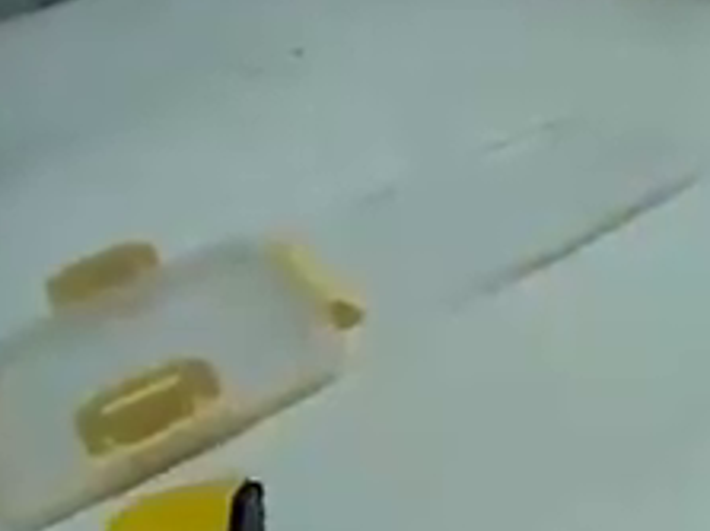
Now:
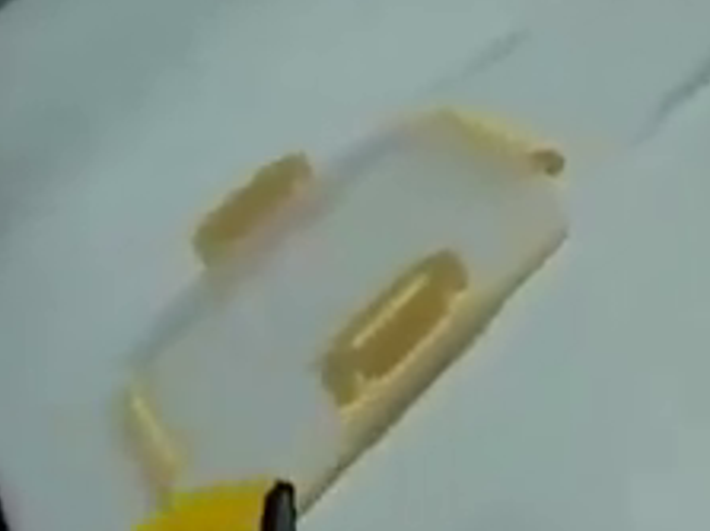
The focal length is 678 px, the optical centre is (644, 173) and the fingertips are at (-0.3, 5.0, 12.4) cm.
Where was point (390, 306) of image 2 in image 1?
[140, 390]
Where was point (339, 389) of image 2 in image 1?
[90, 442]
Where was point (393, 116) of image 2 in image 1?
[245, 234]
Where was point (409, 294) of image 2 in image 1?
[159, 386]
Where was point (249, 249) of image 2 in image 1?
[86, 309]
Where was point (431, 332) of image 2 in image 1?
[176, 423]
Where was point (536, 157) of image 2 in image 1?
[334, 307]
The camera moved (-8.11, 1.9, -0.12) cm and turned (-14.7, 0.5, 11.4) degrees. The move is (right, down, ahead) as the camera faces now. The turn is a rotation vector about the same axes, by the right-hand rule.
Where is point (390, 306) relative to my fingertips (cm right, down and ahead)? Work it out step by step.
In image 1: (140, 390)
Lens distortion: too large to triangulate
Depth ≈ 18.8 cm
Right of the camera ≈ -7.5 cm
Down from the camera ≈ 4.0 cm
Offset = (right, down, depth) - fingertips = (-7.5, 4.0, 18.8) - (-0.3, 5.0, 12.4) = (-7.2, -1.0, 6.4) cm
Between the fingers? no
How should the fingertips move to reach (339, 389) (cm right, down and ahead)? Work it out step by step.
In image 1: (90, 442)
Lens distortion: too large to triangulate
Depth ≈ 17.9 cm
Right of the camera ≈ -9.0 cm
Down from the camera ≈ 6.4 cm
Offset = (right, down, depth) - fingertips = (-9.0, 6.4, 17.9) - (-0.3, 5.0, 12.4) = (-8.7, 1.4, 5.5) cm
Between the fingers? no
